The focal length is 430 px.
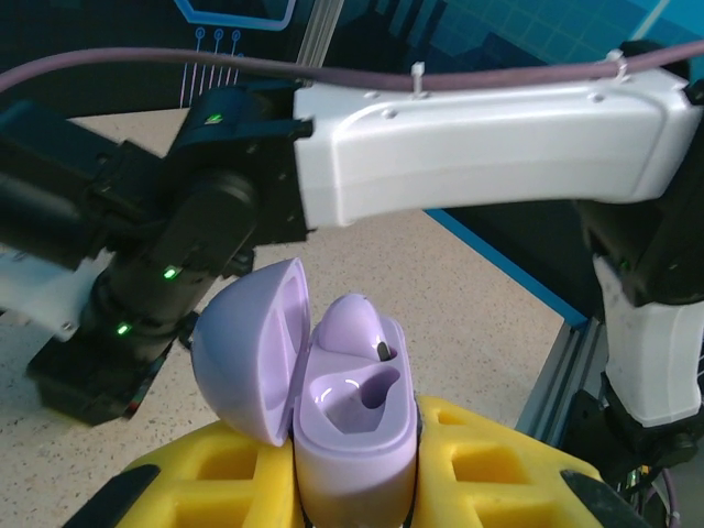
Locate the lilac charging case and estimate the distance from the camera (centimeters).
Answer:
[358,440], 6.3 centimeters

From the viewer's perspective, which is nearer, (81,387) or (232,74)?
(81,387)

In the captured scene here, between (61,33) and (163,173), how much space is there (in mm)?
516

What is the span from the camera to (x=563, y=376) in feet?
1.987

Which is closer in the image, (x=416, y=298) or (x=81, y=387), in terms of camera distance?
(x=81, y=387)

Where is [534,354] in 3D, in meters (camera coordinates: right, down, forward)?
(0.258, 0.129, 0.604)

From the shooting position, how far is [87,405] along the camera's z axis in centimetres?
25.8

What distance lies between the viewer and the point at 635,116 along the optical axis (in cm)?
18.6

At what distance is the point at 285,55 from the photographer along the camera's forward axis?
84.5 cm

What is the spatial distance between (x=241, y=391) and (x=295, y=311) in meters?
0.029

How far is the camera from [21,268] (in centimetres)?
26.4

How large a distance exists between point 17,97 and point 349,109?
0.566m

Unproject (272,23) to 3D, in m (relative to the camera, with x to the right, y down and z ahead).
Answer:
(-0.144, -0.434, 0.769)

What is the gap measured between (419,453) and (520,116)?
164 millimetres

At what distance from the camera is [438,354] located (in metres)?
0.532

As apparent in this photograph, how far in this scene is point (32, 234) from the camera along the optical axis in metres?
0.200

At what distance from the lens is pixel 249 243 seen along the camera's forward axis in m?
0.205
